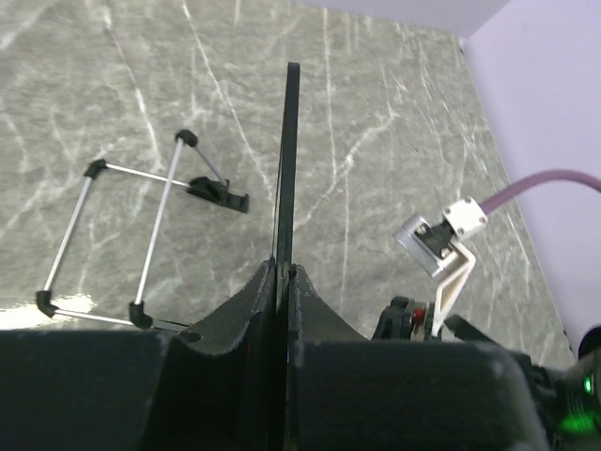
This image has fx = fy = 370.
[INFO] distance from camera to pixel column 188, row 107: 44.5 centimeters
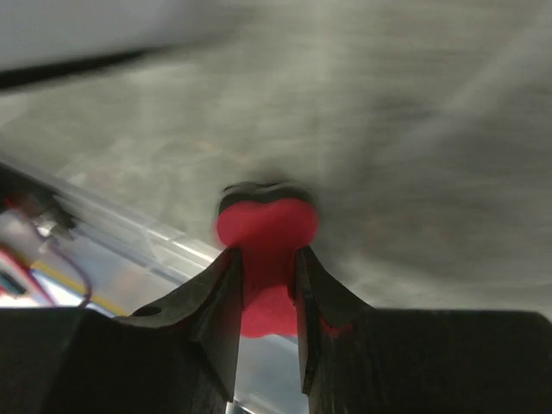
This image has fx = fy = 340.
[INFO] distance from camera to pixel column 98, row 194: 26.6 centimeters
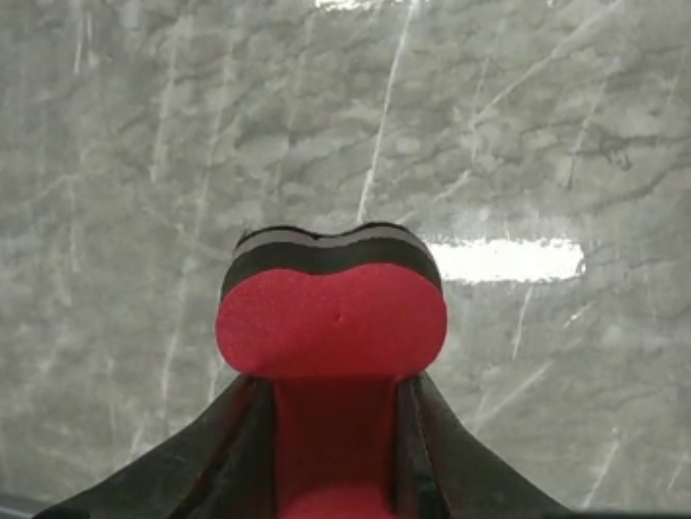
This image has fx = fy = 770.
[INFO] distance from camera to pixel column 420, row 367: 12.7 centimeters
